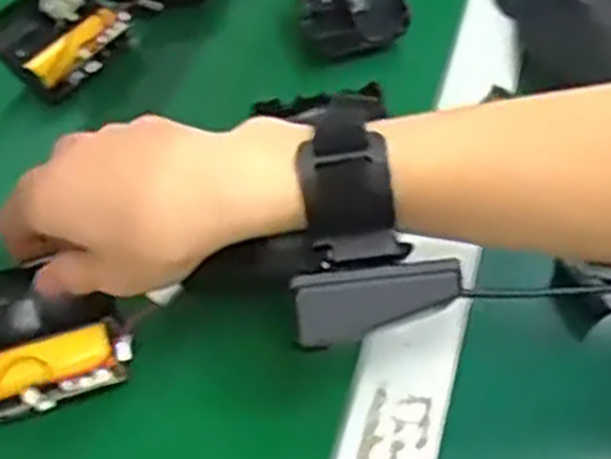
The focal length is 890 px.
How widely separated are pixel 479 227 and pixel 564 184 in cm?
4.0

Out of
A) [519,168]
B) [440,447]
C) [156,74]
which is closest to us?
[519,168]

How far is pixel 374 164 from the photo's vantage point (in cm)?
33.8

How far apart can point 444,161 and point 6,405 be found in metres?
0.235

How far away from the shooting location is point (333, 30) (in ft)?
1.857

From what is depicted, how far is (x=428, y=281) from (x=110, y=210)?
0.130 m

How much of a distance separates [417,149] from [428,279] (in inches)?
2.16

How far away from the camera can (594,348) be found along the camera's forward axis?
0.408 m

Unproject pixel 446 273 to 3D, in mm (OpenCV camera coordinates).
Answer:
(57, 18, 359)

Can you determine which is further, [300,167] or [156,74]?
[156,74]

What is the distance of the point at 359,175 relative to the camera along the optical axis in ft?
1.118

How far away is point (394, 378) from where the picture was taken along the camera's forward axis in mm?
411

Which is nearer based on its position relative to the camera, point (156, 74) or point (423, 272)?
point (423, 272)

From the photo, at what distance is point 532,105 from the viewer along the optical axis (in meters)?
0.346

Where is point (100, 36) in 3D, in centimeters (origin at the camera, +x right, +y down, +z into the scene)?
(-13.8, -13.0, 60.0)

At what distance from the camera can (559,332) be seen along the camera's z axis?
416 millimetres

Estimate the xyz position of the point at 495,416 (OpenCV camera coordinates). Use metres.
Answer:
(0.085, 0.083, 0.396)

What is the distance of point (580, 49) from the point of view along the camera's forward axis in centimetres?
49.3

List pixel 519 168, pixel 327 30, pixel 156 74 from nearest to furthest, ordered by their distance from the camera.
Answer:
pixel 519 168 < pixel 327 30 < pixel 156 74

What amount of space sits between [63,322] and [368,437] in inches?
6.16

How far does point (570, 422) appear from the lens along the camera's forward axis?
15.42 inches
